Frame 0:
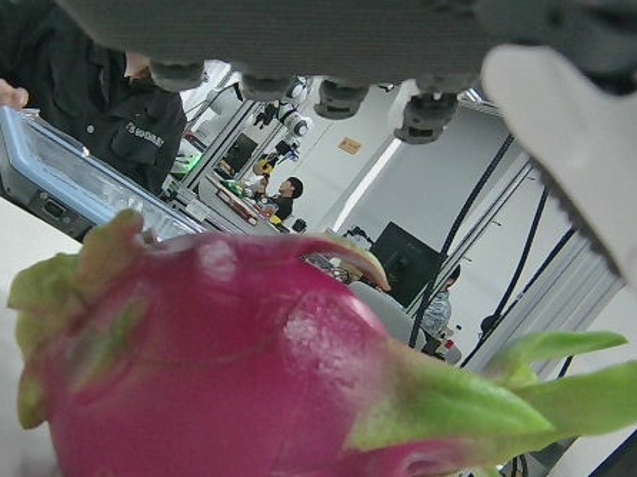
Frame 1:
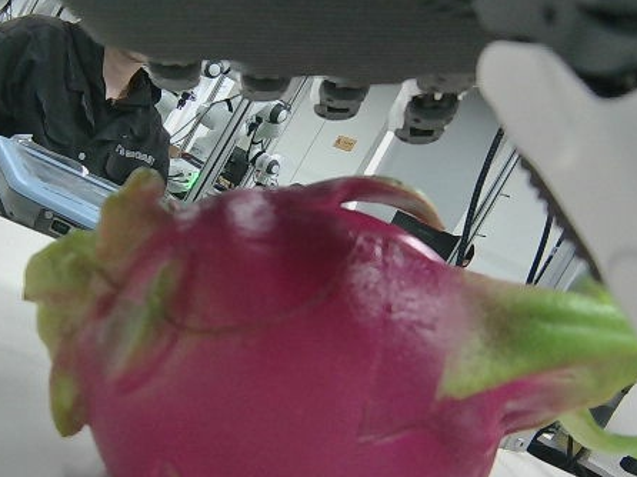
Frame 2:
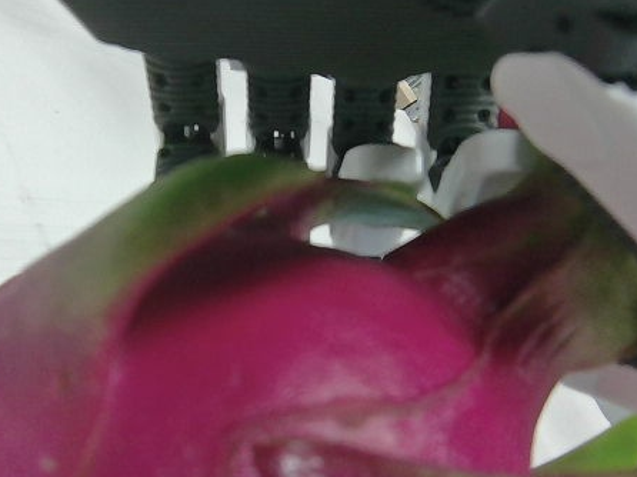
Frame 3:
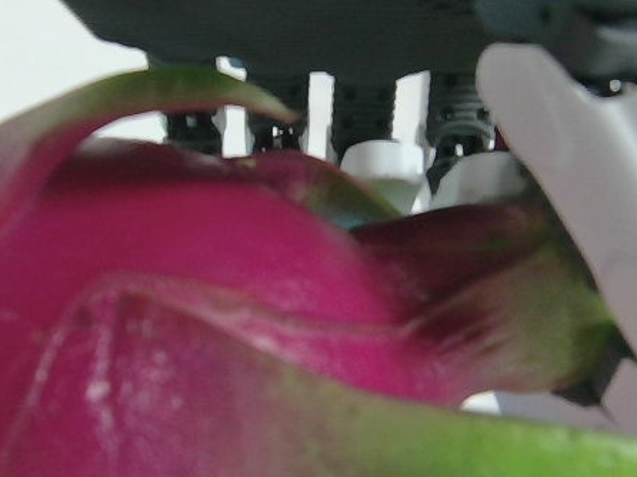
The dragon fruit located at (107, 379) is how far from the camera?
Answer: 2.7 inches.
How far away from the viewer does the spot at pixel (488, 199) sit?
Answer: 4.6 inches.
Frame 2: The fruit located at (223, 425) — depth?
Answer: 2.9 inches.
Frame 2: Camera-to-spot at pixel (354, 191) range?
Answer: 5.0 inches.
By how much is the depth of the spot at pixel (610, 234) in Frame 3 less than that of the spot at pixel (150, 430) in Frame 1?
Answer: 2.7 inches.
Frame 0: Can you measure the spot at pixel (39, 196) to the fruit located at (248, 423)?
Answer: 15.0 inches.
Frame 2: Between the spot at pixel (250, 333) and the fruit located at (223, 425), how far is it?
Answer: 0.5 inches.
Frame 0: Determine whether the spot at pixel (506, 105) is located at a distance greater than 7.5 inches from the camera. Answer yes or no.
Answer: No.
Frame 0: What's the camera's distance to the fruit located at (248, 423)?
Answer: 6.5 inches.
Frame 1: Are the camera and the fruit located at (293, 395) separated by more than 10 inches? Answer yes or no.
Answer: No.
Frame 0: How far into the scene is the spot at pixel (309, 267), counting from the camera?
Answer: 7.8 inches.
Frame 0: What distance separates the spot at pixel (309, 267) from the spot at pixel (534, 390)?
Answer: 3.0 inches.
